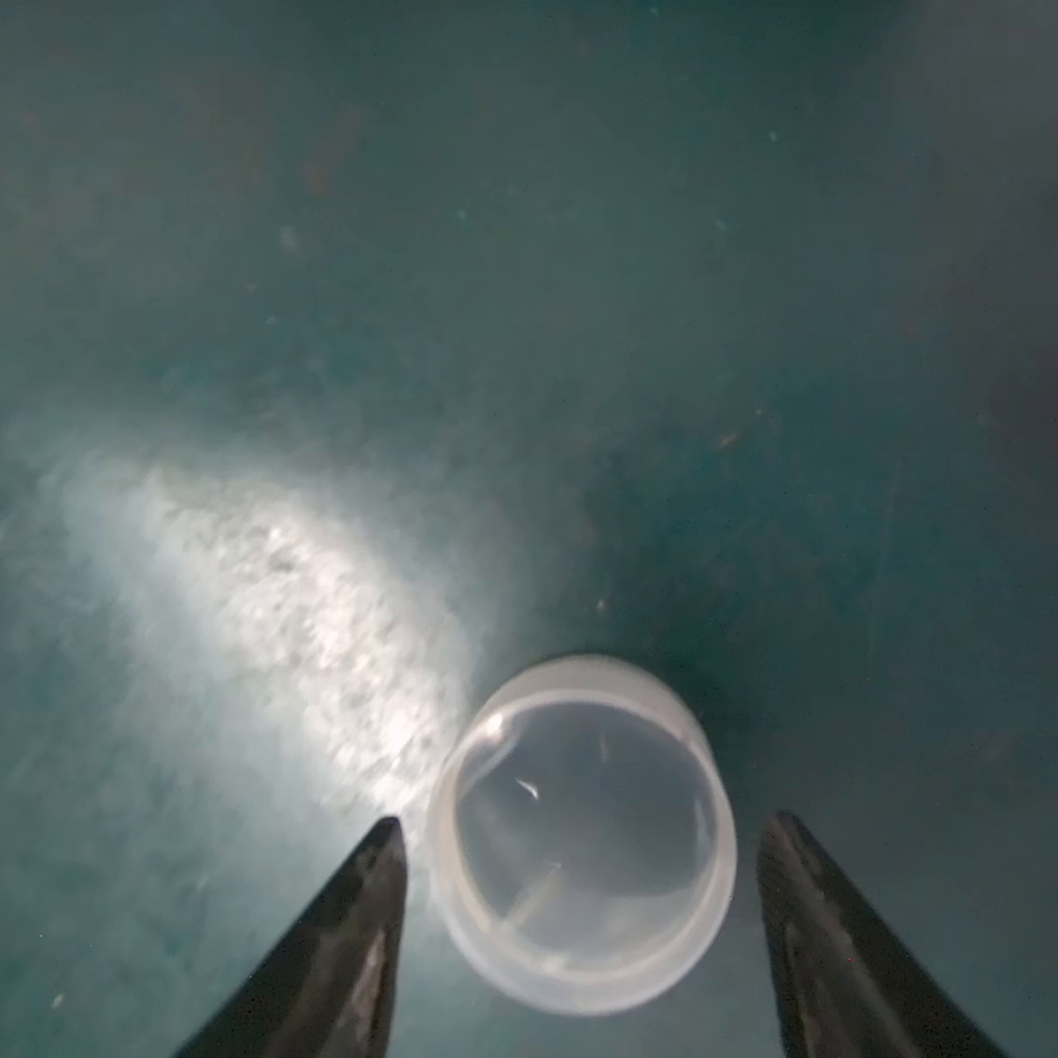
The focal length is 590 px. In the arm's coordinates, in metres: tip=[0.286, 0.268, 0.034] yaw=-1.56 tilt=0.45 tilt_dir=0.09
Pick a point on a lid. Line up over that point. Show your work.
Lid: pixel (590, 897)
Where the gripper would land: (585, 795)
Error right in the picture ≈ 0.001 m
Error up in the picture ≈ -0.019 m
Picture right, in the arm's axes = (cos(yaw), sin(yaw)) = (cos(-1.56), sin(-1.56)) = (0.011, -1.000)
Picture up, in the arm's axes = (-sin(yaw), cos(yaw)) = (1.000, 0.011)
Move = error right * picture right + error up * picture up = 0.001 * (0.011, -1.000) + (-0.019) * (1.000, 0.011) = (-0.019, -0.001) m
New position = tip + move = (0.286, 0.268) + (-0.019, -0.001) = (0.267, 0.267) m
Distance to move = sqrt((-0.019)^2 + (-0.001)^2) = 0.019 m
Lined up before moving (within 0.02 m)? 0.019 < 0.02, so yes
